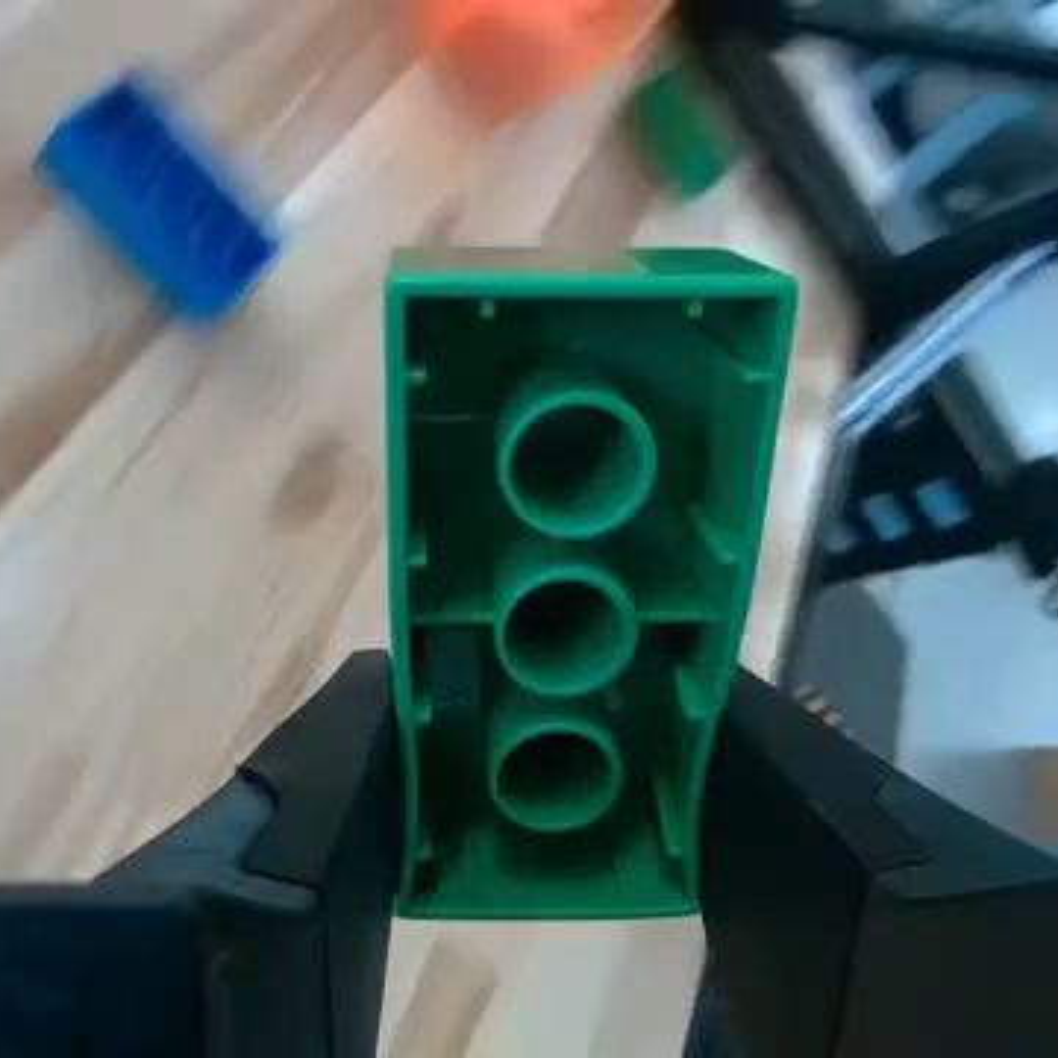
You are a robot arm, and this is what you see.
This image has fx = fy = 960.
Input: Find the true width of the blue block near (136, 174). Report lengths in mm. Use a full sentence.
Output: The blue block near (136, 174) is approximately 37 mm in width.
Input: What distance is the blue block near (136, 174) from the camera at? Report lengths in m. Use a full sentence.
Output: In camera coordinates, the blue block near (136, 174) has a depth of 0.266 m.
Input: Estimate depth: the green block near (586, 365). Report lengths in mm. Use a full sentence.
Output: From the lens, the green block near (586, 365) is about 85 mm away.
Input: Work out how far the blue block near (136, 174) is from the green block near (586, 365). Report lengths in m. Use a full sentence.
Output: The segment joining the blue block near (136, 174) and the green block near (586, 365) has a length of 0.225 m.
